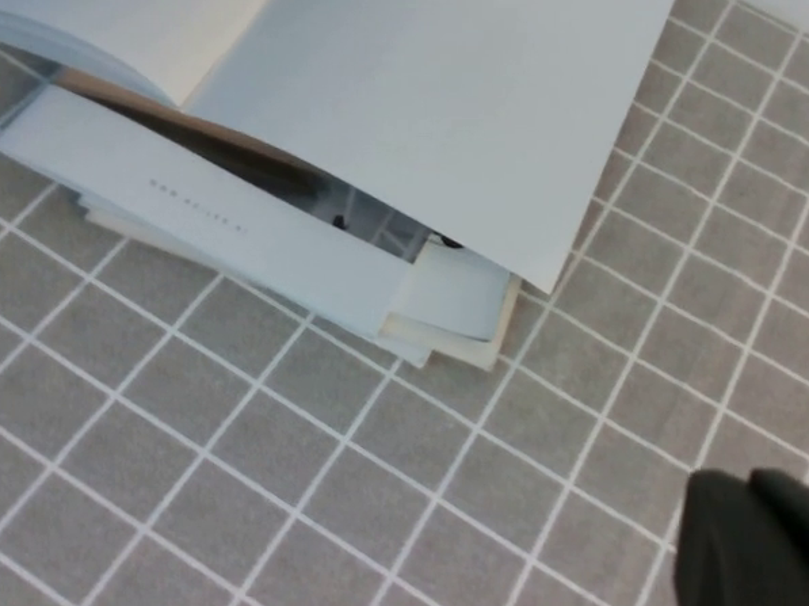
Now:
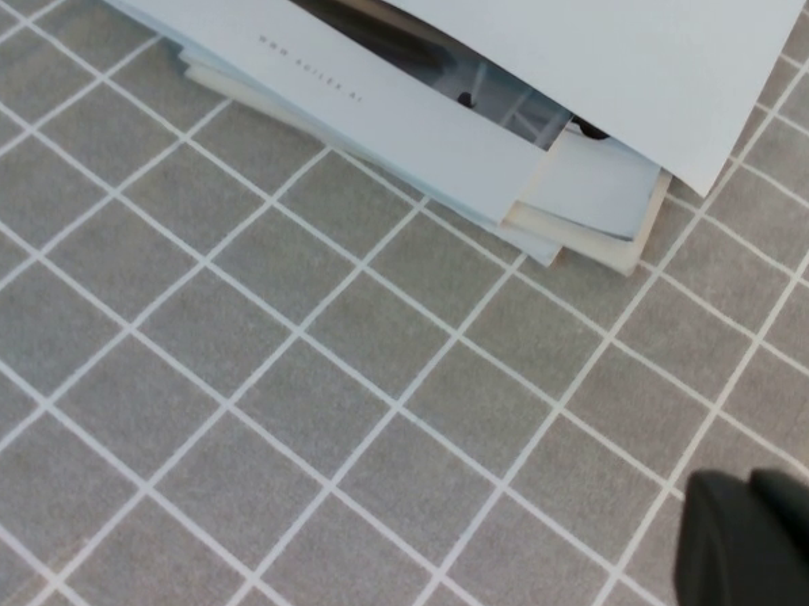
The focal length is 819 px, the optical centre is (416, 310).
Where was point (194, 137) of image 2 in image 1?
[98, 277]
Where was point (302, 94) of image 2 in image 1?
[194, 231]
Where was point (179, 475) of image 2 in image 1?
[106, 598]
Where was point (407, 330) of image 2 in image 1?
[301, 441]
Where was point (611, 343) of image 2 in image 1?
[479, 434]
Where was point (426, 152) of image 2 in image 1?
[308, 275]
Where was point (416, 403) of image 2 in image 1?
[312, 508]
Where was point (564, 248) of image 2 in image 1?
[433, 352]
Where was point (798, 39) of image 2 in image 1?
[630, 132]
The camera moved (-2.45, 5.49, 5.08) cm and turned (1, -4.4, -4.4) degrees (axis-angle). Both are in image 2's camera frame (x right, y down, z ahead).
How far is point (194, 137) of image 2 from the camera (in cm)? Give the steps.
Same point in image 1: (98, 277)
Lens distortion: small
Without the rotation = (98, 277) rotated by (-1, 4.4, 4.4) degrees = (171, 271)
Disparity in y = 271 − 137 = 134 px
Pixels from centre = 271 − 310 = -39 px
Depth = (focal length × move down − pixels from centre × move ahead) ÷ disparity = (819 × 5.49 − (-39) × 5.08) ÷ 134 = (4496.31 − (-198.12)) ÷ 134 = 4694.43 ÷ 134 = 35.0 cm
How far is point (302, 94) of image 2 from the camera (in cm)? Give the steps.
Same point in image 1: (194, 231)
Lens distortion: small
Without the rotation = (194, 231) rotated by (-1, 4.4, 4.4) degrees = (267, 233)
Disparity in y = 233 − 94 = 139 px
Pixels from centre = 233 − 310 = -77 px
Depth = (focal length × move down − pixels from centre × move ahead) ÷ disparity = (819 × 5.49 − (-77) × 5.08) ÷ 139 = (4496.31 − (-391.16)) ÷ 139 = 4887.47 ÷ 139 = 35.2 cm
